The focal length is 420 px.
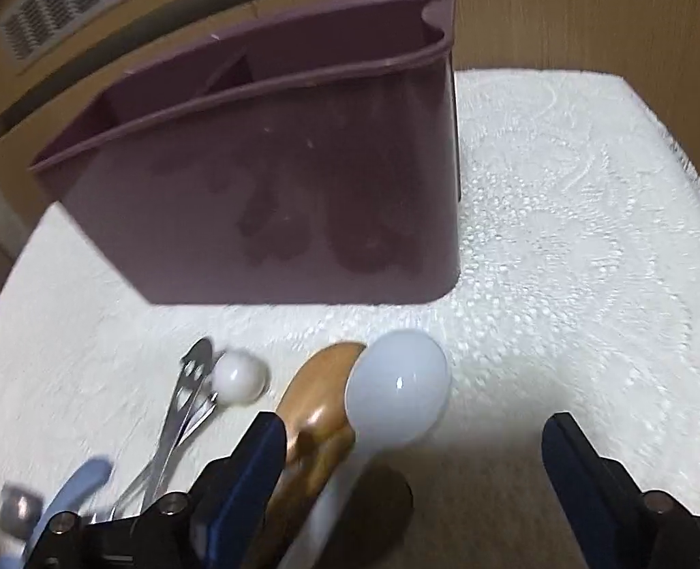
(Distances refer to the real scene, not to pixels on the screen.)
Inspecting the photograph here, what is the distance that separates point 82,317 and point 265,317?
0.144 m

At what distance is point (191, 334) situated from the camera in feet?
0.646

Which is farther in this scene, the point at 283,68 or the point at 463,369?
the point at 283,68

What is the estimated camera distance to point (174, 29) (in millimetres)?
306

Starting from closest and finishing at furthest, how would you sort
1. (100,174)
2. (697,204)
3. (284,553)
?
1. (284,553)
2. (100,174)
3. (697,204)

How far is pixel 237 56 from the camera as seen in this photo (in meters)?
0.166

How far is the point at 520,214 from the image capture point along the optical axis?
0.188m

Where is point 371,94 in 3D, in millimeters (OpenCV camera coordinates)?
(4, -49, 100)

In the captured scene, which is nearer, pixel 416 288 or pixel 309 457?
pixel 309 457

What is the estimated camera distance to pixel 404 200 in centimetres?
12.9

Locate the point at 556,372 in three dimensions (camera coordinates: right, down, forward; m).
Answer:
(0.075, 0.032, 0.138)

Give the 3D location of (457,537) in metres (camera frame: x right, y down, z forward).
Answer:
(0.032, 0.081, 0.113)

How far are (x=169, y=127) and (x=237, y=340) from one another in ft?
0.334

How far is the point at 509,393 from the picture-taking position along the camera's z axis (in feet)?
0.455

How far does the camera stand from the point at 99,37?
29.7cm

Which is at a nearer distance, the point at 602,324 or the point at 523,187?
the point at 602,324

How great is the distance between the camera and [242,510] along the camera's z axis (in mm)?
81

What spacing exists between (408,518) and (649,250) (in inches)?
6.11

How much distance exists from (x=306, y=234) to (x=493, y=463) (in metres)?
0.103

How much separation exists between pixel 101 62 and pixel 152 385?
347mm

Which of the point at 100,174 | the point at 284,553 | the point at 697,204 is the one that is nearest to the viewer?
the point at 284,553

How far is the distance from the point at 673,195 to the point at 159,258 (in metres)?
0.261

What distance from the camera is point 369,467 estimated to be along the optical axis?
136 millimetres
